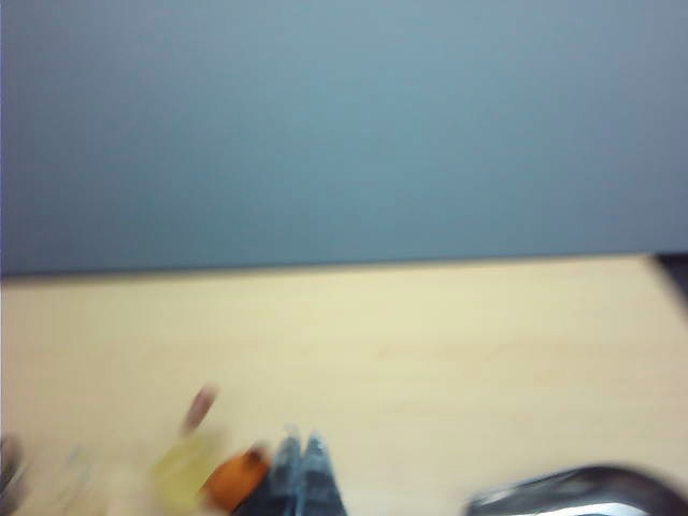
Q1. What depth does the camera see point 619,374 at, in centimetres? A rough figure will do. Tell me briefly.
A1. Point 619,374 sits 50 centimetres from the camera.

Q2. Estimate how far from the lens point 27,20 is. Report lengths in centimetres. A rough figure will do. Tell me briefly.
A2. From where the picture was taken, point 27,20 is about 62 centimetres away.

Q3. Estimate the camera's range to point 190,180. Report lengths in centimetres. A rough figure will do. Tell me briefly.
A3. Point 190,180 lies at roughly 71 centimetres from the camera.

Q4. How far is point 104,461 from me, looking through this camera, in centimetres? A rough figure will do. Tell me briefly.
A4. From the viewpoint of this photo, point 104,461 is 51 centimetres away.

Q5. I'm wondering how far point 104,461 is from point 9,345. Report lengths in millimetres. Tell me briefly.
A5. The real-world distance between point 9,345 and point 104,461 is approximately 347 millimetres.

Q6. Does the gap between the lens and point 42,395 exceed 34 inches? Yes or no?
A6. no

